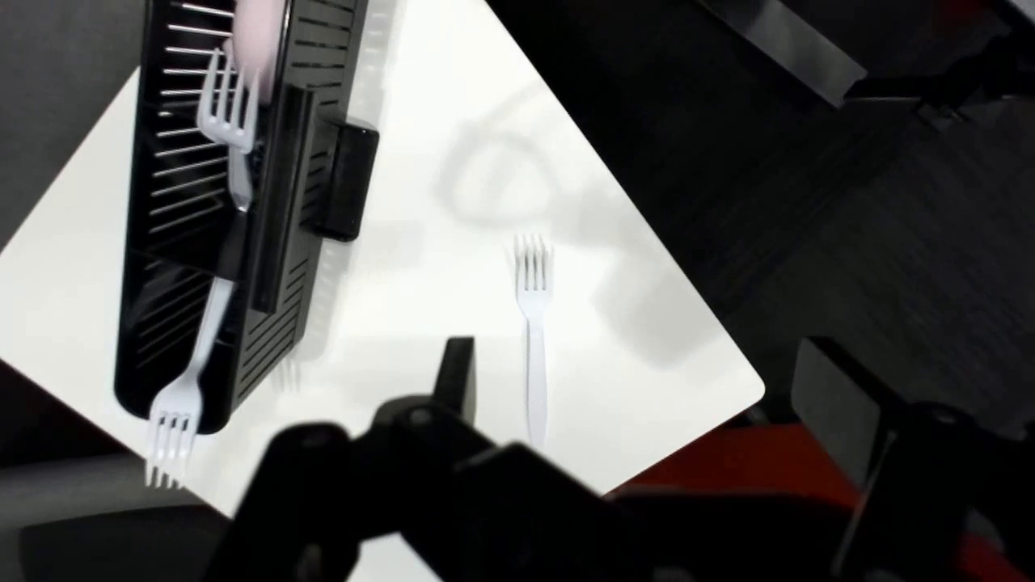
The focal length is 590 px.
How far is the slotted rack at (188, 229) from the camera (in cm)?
33.5
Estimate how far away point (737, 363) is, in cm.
43.2
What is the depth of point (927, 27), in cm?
91.0
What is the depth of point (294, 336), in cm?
39.7
